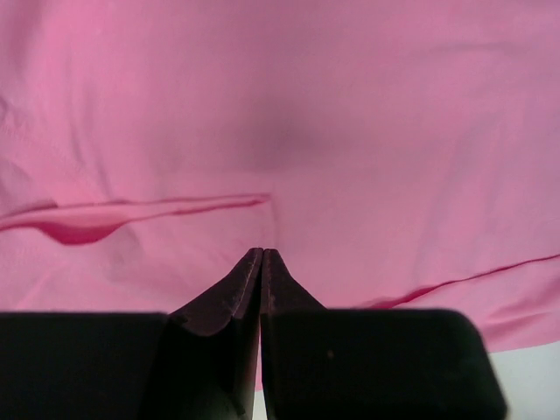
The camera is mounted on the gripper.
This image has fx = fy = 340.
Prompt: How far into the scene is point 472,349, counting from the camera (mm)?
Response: 32 millimeters

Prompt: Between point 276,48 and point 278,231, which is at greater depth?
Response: Point 278,231

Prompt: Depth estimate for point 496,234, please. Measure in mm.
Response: 243 millimeters

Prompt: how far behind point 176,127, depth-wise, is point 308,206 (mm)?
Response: 36 millimeters

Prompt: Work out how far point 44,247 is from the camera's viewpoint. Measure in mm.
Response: 194 millimeters

